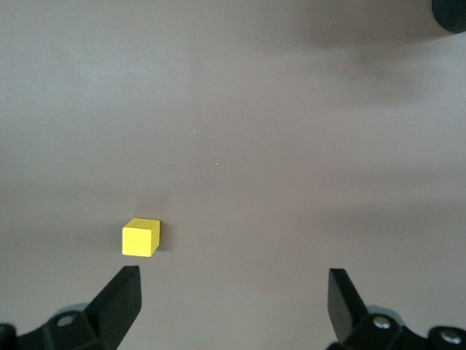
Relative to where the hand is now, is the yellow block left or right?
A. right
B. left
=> B. left
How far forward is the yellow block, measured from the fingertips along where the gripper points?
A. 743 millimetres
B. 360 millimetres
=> B. 360 millimetres
